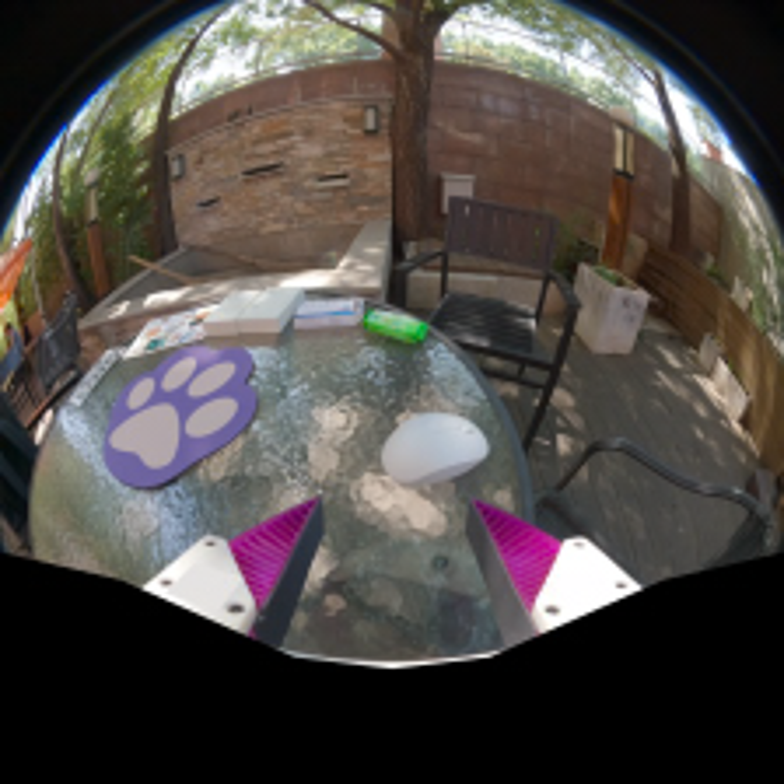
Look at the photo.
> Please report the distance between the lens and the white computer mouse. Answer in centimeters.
24.1 cm
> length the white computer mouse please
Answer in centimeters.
9.1 cm
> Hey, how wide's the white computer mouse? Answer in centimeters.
5.7 cm
